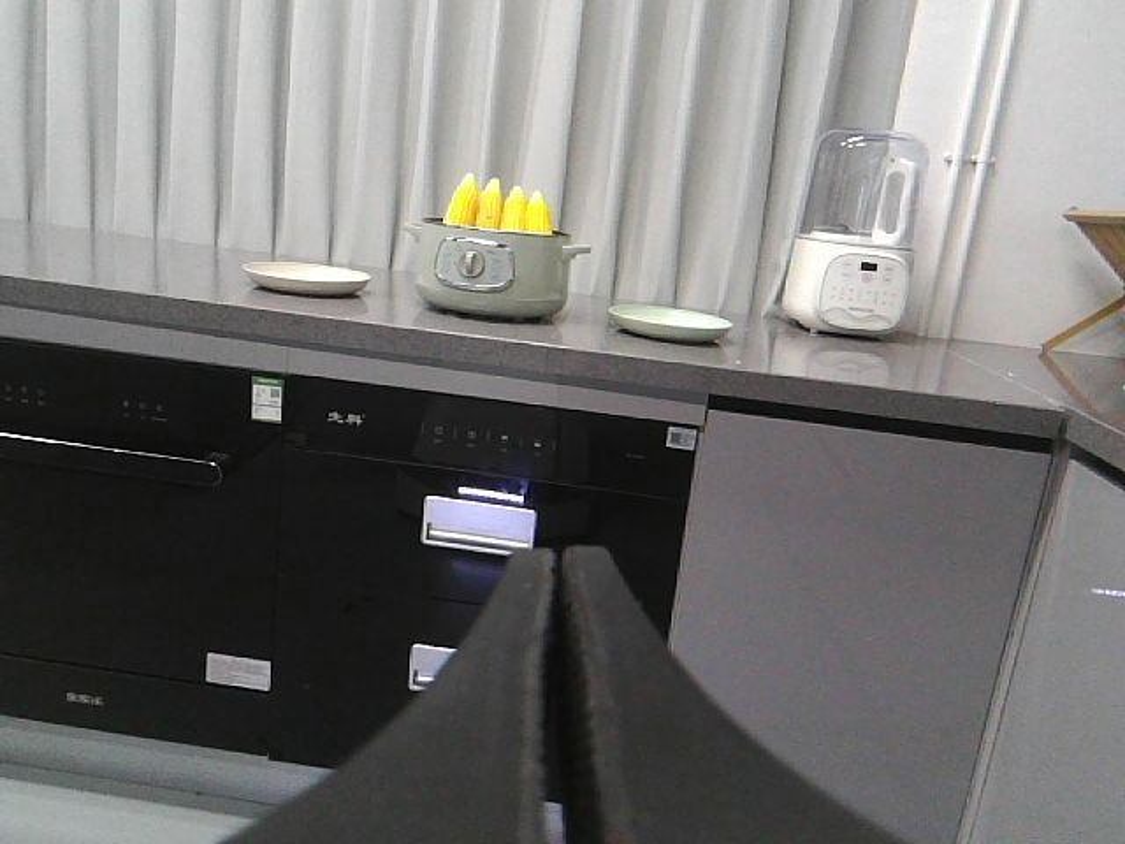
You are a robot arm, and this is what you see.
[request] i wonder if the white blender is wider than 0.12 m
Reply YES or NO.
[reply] YES.
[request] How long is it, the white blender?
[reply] Looks like 0.36 m.
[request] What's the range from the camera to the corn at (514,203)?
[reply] That's 1.46 m.
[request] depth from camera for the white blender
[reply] 1.54 m.
